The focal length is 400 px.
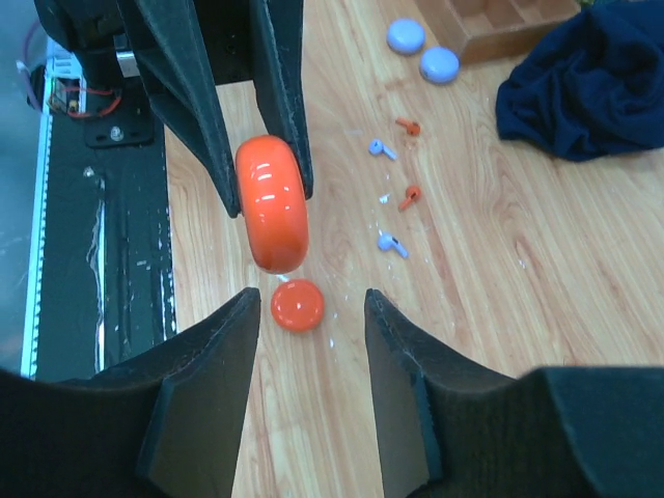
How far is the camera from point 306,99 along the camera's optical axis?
486mm

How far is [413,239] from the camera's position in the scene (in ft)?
1.39

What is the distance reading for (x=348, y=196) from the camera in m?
0.44

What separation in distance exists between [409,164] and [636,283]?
10.77 inches

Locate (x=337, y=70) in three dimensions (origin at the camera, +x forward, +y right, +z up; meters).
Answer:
(0.509, 0.011, 0.223)

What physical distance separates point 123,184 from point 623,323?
533 mm

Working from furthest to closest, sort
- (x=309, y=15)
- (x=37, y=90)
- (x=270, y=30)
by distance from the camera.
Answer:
(x=309, y=15), (x=37, y=90), (x=270, y=30)

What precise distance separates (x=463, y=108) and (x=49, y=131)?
0.48m

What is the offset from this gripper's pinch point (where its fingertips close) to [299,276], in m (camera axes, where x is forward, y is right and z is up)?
(0.248, -0.023, -0.010)

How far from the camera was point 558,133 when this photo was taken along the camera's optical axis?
0.46 m

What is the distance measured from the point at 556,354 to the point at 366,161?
0.28 meters

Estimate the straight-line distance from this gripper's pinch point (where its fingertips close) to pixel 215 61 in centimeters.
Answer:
11.9

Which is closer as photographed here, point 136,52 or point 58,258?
point 136,52

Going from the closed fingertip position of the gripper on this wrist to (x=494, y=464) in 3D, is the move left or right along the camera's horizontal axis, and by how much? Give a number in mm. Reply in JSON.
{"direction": "right", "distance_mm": 25}

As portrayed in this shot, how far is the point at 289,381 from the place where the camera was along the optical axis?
0.36m

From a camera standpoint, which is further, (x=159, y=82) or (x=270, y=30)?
(x=159, y=82)

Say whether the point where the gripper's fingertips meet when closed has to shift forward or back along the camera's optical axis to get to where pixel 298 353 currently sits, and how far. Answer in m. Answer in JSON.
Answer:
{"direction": "forward", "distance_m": 0.219}

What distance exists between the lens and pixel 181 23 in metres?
0.13

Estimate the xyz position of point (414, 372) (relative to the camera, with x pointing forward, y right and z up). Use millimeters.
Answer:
(75, 16, -24)

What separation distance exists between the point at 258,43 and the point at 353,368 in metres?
0.29

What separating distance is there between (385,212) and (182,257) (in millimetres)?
214

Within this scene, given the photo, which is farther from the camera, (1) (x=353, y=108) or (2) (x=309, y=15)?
(2) (x=309, y=15)

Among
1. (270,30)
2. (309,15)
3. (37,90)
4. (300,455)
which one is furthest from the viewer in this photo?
(309,15)

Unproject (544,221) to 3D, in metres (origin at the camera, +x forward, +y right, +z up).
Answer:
(0.446, 0.239, 0.028)

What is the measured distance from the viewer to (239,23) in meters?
0.17

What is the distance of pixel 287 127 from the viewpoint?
146 mm

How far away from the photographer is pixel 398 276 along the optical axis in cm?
40.6
